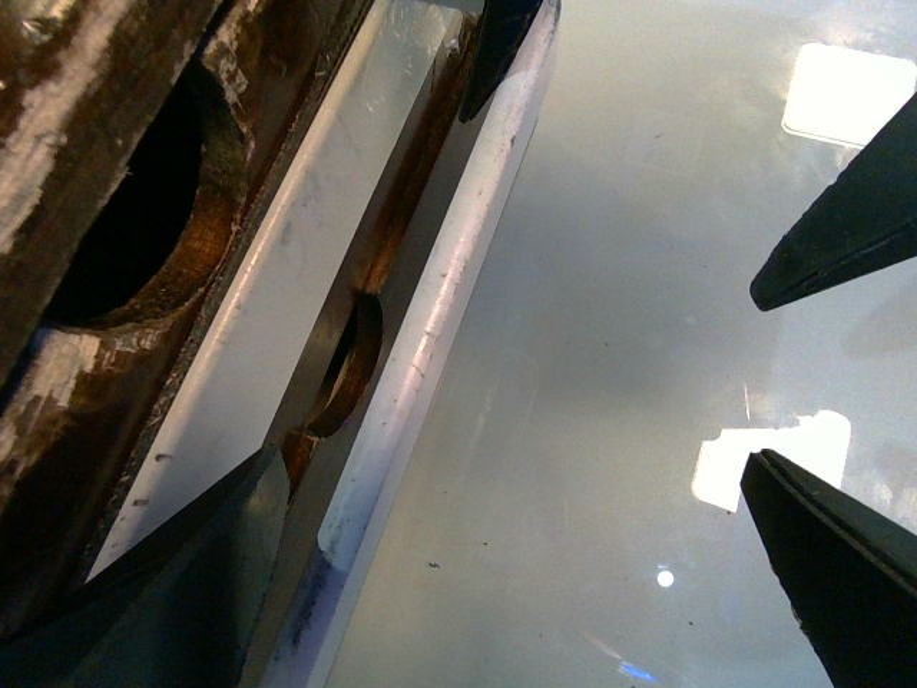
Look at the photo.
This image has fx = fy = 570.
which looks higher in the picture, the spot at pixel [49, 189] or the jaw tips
the spot at pixel [49, 189]
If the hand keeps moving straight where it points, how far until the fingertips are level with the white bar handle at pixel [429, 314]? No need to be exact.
0.01 meters
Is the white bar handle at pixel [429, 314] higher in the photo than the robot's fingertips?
yes
